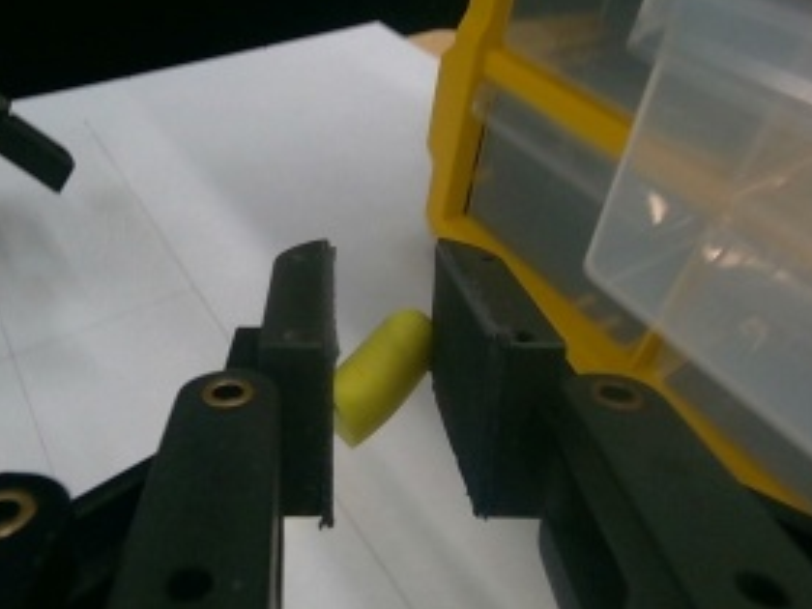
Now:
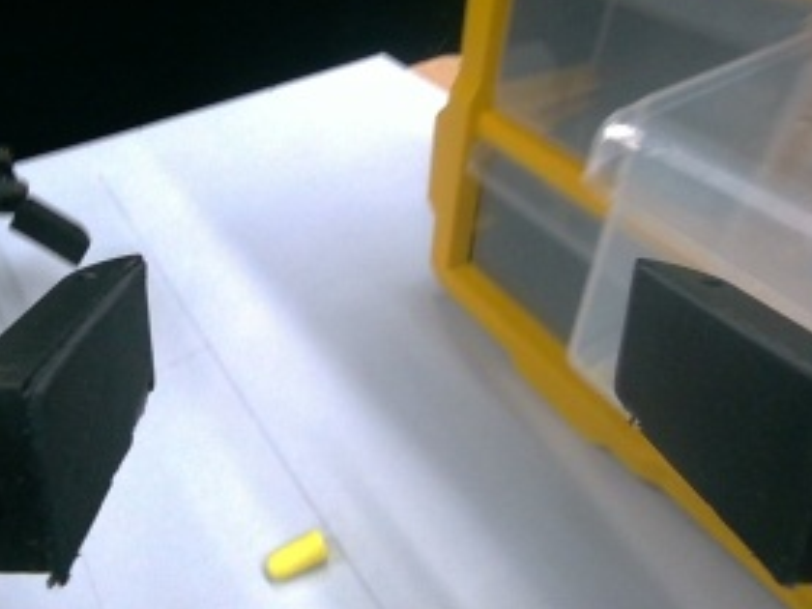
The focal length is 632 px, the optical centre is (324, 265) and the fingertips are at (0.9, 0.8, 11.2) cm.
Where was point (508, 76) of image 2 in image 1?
[518, 16]
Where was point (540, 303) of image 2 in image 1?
[538, 256]
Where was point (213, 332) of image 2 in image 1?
[199, 273]
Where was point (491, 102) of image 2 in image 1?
[500, 40]
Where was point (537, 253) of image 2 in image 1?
[538, 205]
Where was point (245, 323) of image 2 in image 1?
[233, 266]
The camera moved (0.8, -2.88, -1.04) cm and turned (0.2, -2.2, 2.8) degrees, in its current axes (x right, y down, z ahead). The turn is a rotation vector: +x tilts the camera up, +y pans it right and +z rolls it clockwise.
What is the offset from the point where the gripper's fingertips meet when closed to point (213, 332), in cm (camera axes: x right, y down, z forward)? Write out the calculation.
In image 1: (199, 273)
Lens distortion: small
Without the rotation = (199, 273) rotated by (-0.2, 2.2, -2.8) degrees = (225, 281)
Shift in y = 281 - 332 = -51 px
Pixels from centre = 281 - 265 = 16 px
Depth = (focal length * move down - pixels from centre * move ahead) / shift = (632 * (-2.88) - 16 * (-1.04)) / (-51) = (-1820.16 - (-16.64)) / (-51) = -1803.52 / (-51) = 35.4 cm
Right of the camera = (x - centre x) * depth / focal length = (213 - 324) * 35.4 / 632 = -6.2 cm
Down from the camera = (y - centre y) * depth / focal length = (332 - 265) * 35.4 / 632 = 3.8 cm
From the fingertips = (right, down, depth) - fingertips = (-6.2, 3.8, 35.4) - (0.9, 0.8, 11.2) = (-7.1, 3.0, 24.2) cm
Would the fingertips close on that exact spot? no
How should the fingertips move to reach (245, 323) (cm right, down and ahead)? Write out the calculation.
In image 1: (233, 266)
Lens distortion: small
Without the rotation = (233, 266) rotated by (-0.2, 2.2, -2.8) degrees = (258, 272)
Shift in y = 272 - 323 = -51 px
Pixels from centre = 272 - 265 = 7 px
Depth = (focal length * move down - pixels from centre * move ahead) / shift = (632 * (-2.88) - 7 * (-1.04)) / (-51) = (-1820.16 - (-7.28)) / (-51) = -1812.88 / (-51) = 35.5 cm
Right of the camera = (x - centre x) * depth / focal length = (245 - 324) * 35.5 / 632 = -4.4 cm
Down from the camera = (y - centre y) * depth / focal length = (323 - 265) * 35.5 / 632 = 3.3 cm
From the fingertips = (right, down, depth) - fingertips = (-4.4, 3.3, 35.5) - (0.9, 0.8, 11.2) = (-5.3, 2.5, 24.3) cm
Would the fingertips close on that exact spot? no
